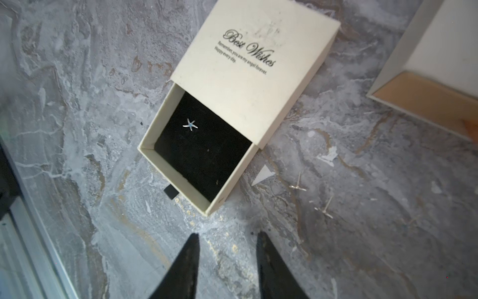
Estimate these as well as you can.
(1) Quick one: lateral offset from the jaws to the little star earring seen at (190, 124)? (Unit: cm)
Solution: 3.4 cm left.
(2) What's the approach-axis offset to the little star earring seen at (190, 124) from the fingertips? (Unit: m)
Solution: 0.071 m.
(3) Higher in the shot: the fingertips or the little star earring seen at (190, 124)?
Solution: The little star earring seen at (190, 124).
